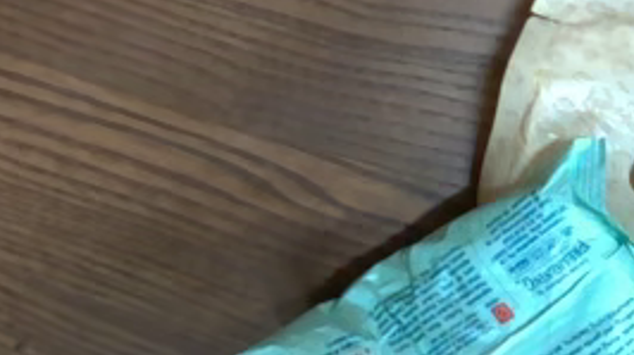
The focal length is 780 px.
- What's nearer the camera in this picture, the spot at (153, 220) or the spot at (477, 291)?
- The closer one is the spot at (477, 291).
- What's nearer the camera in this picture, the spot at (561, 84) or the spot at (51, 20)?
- The closer one is the spot at (561, 84).
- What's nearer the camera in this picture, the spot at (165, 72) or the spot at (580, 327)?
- The closer one is the spot at (580, 327).
